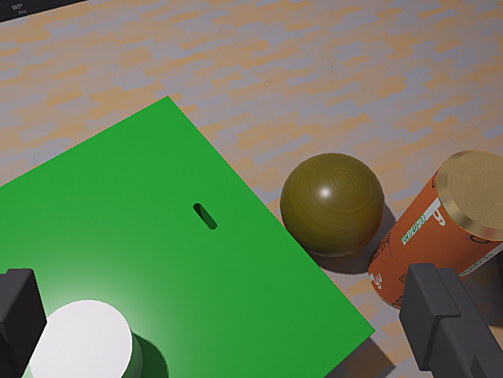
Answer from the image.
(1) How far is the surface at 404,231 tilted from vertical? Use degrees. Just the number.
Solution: 0
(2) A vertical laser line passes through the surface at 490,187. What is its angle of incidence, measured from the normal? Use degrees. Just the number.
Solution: 0
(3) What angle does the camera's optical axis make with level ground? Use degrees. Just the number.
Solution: 61
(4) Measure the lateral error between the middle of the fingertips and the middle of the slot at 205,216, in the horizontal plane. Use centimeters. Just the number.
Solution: 9.1
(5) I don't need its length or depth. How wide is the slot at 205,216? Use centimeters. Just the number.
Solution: 0.6
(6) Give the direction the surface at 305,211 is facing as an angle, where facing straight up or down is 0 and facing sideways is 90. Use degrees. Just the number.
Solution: 52
